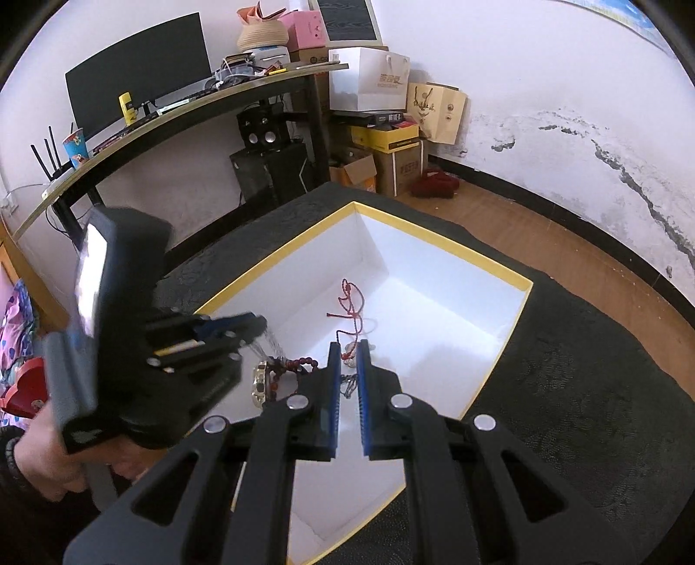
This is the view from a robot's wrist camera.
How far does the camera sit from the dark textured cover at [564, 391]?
about 22.6 centimeters
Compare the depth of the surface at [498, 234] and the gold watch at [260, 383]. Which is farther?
the surface at [498, 234]
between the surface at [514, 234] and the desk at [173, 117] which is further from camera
the surface at [514, 234]
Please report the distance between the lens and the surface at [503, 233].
about 112.5 centimeters
